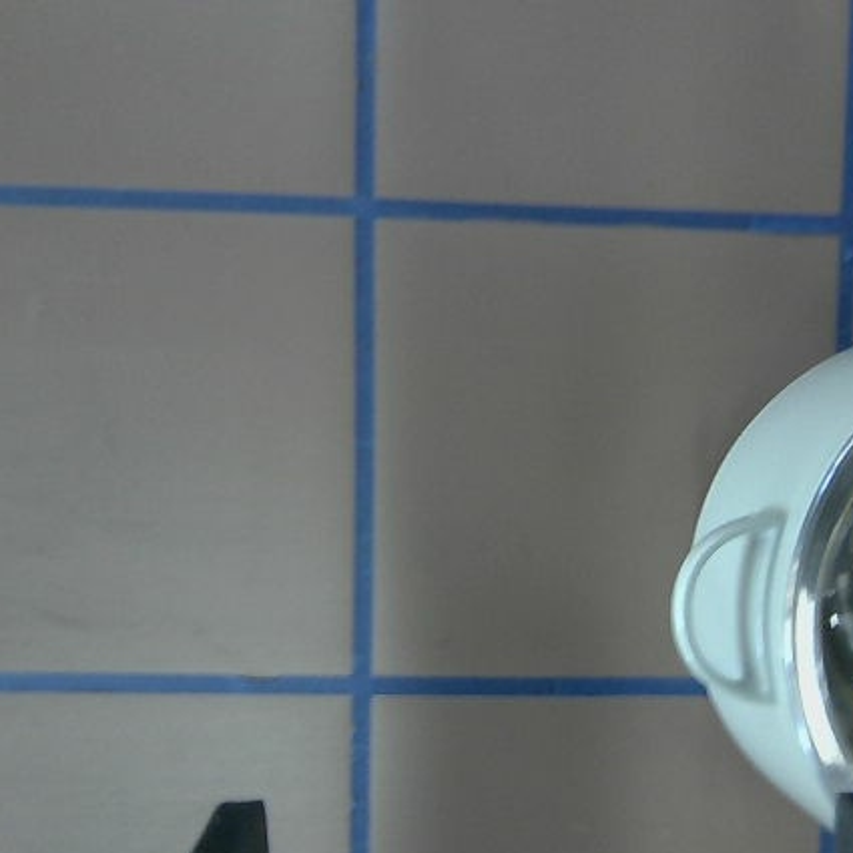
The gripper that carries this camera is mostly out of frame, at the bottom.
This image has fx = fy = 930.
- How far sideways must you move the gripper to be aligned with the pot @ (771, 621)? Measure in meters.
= right by 0.098
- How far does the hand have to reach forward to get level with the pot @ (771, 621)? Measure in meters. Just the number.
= 0.179
